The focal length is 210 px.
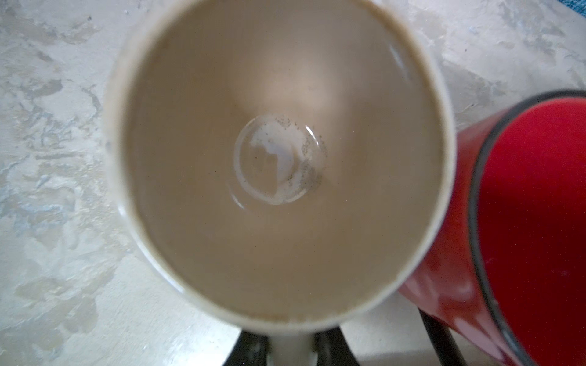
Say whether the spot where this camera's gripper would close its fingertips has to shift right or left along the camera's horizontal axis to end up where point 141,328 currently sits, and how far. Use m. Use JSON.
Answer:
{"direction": "left", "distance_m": 0.087}

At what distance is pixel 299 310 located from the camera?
0.056 metres

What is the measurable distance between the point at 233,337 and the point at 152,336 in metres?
0.048

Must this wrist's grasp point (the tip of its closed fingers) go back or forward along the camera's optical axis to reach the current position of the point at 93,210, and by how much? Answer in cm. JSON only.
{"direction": "forward", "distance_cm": 3.5}

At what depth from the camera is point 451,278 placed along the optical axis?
0.065 meters

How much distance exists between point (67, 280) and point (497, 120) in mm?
220

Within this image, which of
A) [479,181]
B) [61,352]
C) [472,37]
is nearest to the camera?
[479,181]

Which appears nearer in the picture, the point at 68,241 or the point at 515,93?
the point at 68,241

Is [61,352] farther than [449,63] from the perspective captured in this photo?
No

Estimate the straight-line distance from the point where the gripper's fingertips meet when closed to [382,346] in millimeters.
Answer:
86

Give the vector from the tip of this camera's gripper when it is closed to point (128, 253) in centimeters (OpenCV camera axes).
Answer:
(-9.9, -0.8, 3.3)

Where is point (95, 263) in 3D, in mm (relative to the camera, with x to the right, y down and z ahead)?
(-118, 47, 125)

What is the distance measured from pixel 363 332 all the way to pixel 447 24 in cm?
23.4

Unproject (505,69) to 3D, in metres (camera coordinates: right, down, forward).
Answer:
(0.179, -0.087, 0.171)

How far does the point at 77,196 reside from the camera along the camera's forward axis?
13.0 centimetres

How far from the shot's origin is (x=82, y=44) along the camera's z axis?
0.145m

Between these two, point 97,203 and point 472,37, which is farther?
point 472,37

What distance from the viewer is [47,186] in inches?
5.10

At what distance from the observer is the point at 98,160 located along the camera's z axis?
134mm

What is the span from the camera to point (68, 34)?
14.5cm

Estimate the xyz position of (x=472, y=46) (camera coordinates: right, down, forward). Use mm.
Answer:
(153, -105, 172)

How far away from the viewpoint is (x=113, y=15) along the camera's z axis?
0.150m

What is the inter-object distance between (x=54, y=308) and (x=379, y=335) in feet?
0.645

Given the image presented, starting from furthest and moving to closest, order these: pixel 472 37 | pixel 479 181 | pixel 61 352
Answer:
pixel 472 37 > pixel 61 352 > pixel 479 181

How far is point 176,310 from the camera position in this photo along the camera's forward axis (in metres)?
0.125

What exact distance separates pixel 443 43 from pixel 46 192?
30.4cm

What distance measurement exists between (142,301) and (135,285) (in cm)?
1.0
